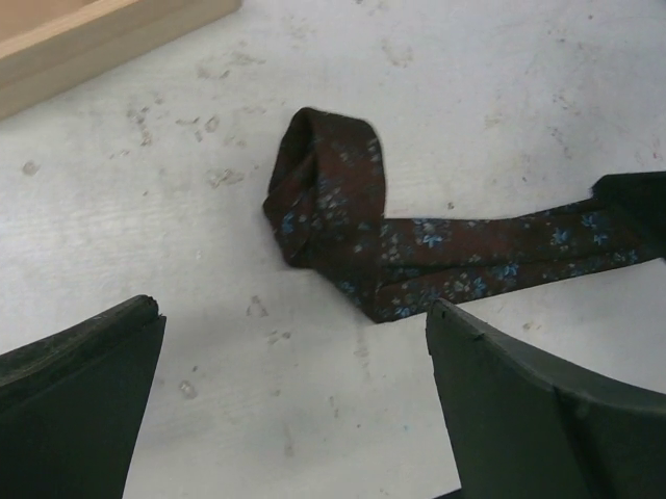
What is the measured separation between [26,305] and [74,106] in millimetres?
108

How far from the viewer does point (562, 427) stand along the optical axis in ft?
0.230

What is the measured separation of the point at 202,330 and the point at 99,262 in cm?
6.7

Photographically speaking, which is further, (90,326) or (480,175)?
(480,175)

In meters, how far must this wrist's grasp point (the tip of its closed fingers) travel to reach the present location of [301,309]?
0.129

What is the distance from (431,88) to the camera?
1.060 feet

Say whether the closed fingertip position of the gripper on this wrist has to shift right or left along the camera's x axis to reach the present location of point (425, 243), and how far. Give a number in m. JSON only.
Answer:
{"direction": "right", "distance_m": 0.074}

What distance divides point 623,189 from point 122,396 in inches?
10.05

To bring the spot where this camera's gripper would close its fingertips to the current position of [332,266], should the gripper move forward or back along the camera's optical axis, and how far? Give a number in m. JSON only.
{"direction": "forward", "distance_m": 0.102}

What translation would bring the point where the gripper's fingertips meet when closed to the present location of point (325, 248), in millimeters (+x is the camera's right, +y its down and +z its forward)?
(10, -19, 94)

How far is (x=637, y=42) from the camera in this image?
16.08 inches

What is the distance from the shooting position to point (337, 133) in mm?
229

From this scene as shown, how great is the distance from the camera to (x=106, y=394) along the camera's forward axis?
106 mm

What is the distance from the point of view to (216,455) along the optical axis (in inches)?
9.87

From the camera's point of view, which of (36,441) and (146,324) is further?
(146,324)

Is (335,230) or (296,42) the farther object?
(296,42)

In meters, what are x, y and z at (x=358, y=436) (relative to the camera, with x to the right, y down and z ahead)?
(0.016, 0.118, 0.284)

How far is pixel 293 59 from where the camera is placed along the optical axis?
285mm

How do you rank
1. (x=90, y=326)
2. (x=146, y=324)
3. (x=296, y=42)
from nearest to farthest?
(x=90, y=326) < (x=146, y=324) < (x=296, y=42)

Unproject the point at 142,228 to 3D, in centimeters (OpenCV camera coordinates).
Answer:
(-10.6, -1.2, 24.4)

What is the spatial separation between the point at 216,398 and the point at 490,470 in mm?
189

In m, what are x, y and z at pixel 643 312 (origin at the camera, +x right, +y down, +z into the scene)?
(0.259, 0.053, 0.388)

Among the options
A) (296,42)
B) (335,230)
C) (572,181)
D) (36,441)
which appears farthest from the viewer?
(572,181)

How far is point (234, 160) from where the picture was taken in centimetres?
26.6

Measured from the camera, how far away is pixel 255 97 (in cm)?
27.4

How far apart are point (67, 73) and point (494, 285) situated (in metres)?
0.293

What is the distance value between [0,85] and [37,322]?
11.5 cm
